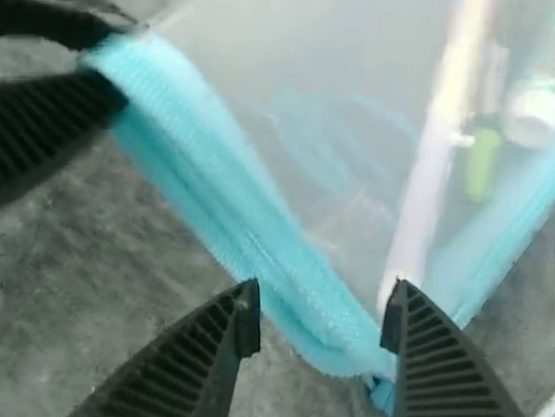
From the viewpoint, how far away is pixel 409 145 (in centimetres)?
19.6

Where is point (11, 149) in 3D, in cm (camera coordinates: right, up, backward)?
(-6.1, 1.3, -11.0)

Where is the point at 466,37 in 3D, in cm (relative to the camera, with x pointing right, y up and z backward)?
(8.0, 7.3, -20.3)

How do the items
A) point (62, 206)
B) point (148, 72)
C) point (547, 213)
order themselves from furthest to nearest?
point (547, 213)
point (62, 206)
point (148, 72)

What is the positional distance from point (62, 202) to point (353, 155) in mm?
110

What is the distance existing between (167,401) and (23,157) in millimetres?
65

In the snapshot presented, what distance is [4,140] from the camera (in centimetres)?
11.0

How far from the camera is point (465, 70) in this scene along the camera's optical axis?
0.202 meters

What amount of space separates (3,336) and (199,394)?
0.104 m

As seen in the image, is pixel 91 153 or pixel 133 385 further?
pixel 91 153

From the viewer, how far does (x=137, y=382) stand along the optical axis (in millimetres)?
91

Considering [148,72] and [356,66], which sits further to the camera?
[356,66]

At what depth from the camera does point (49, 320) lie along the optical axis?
0.164 metres

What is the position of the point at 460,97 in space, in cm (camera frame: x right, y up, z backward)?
(7.7, 4.7, -20.1)

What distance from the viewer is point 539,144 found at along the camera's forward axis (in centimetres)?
20.3

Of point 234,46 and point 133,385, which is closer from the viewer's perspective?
point 133,385

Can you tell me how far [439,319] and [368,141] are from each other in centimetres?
9.7

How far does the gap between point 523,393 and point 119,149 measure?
0.180 m

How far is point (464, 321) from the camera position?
18.7 cm

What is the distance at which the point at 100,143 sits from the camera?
0.173 metres

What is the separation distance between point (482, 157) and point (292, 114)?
0.084m

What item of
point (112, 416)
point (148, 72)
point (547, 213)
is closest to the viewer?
point (112, 416)

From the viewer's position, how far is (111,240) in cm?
16.9
